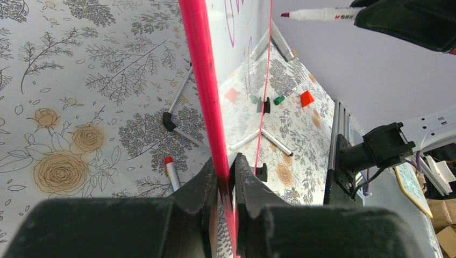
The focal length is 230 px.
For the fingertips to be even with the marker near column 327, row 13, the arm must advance 4.6 inches.
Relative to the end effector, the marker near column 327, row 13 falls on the right.
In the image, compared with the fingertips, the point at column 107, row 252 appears lower.
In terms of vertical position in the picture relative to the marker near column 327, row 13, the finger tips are further down.
